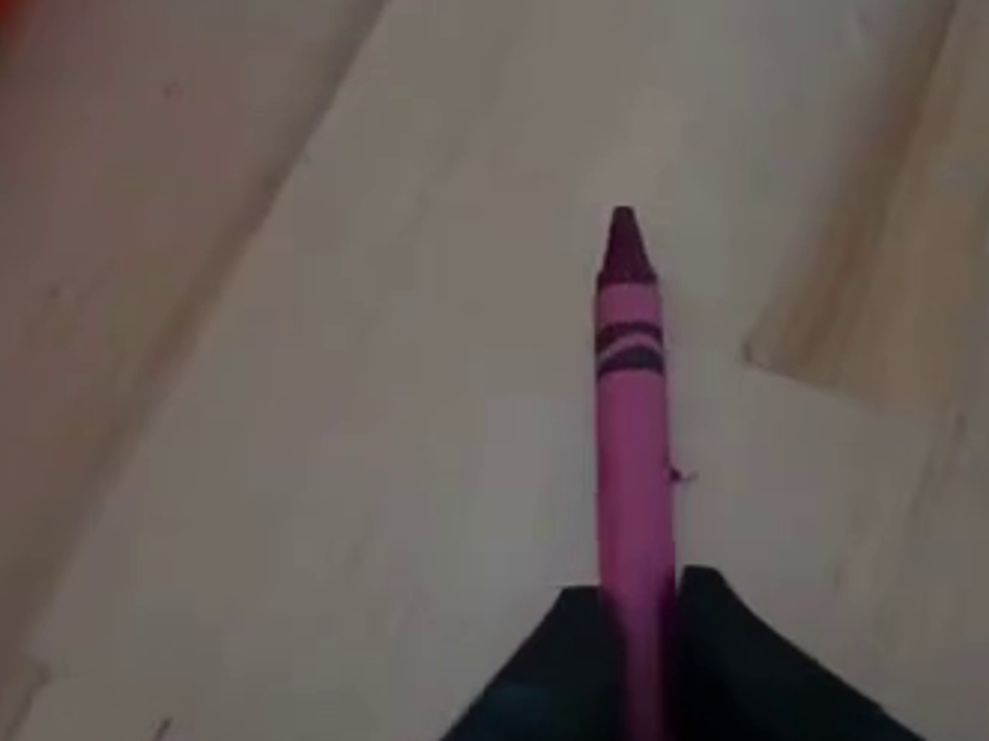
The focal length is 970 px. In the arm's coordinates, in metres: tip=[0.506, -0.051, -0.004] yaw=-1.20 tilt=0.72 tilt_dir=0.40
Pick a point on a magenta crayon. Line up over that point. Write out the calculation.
Magenta crayon: at (619, 410)
Where the gripper would land: (638, 627)
Offset right in the picture: about -0.003 m
Offset up in the picture: about 0.020 m
Picture right, in the arm's axes = (cos(yaw), sin(yaw)) = (cos(-1.20), sin(-1.20)) = (0.362, -0.932)
Picture up, in the arm's axes = (-sin(yaw), cos(yaw)) = (0.932, 0.362)
Move = offset right * picture right + offset up * picture up = -0.003 * (0.362, -0.932) + 0.020 * (0.932, 0.362) = (0.018, 0.010) m
Target = tip + move = (0.506, -0.051) + (0.018, 0.010) = (0.524, -0.041) m
Length of the move = sqrt(0.018^2 + 0.010^2) = 0.021 m
Lined up before the move (within 0.02 m)? 0.021 >= 0.02, so no
